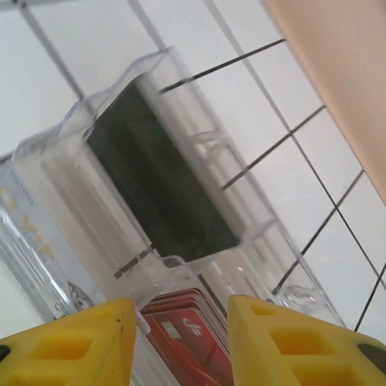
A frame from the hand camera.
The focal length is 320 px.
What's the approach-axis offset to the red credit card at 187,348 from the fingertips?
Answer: 1.7 in
